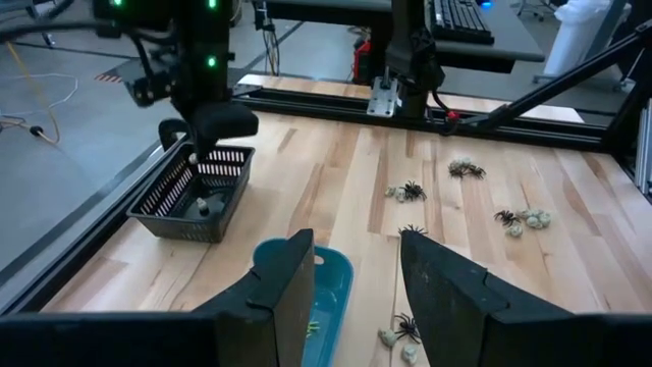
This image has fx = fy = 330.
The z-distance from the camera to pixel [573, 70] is 522 mm.
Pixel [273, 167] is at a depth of 531 mm.
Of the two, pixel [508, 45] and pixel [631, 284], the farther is pixel [508, 45].
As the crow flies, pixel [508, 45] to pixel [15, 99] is 3352 mm.
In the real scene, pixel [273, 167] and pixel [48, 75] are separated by 3468 mm, point to point.
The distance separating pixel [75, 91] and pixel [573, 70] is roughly 3315 mm.
